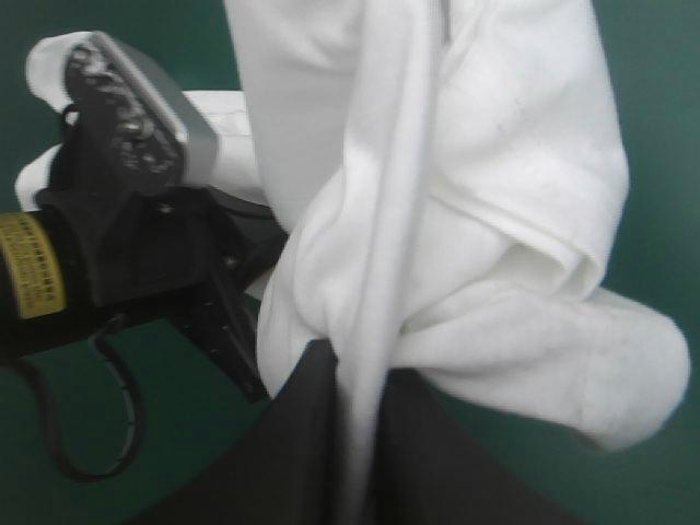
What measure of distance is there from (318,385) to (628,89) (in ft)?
0.704

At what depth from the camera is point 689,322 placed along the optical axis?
228 millimetres

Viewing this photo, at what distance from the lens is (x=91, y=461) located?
0.427 metres

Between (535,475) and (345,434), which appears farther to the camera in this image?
(535,475)

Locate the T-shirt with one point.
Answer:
(471, 198)

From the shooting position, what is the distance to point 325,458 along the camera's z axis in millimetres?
82

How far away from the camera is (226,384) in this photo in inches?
14.07

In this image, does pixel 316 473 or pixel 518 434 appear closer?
pixel 316 473

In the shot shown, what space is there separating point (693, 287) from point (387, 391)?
19.1 cm

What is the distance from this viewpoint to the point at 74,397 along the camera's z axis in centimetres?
44.3

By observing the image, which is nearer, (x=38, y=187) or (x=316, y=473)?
(x=316, y=473)

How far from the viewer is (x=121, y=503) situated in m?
0.406

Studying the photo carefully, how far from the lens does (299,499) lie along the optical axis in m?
0.063

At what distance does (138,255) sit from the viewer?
218mm

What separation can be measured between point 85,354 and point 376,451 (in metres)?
0.407

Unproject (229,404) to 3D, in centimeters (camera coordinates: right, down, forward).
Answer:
(-7.9, 10.9, 35.5)

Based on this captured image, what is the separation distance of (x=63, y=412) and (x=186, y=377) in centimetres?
14.9

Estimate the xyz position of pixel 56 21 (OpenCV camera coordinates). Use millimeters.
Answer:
(-248, -183, 462)
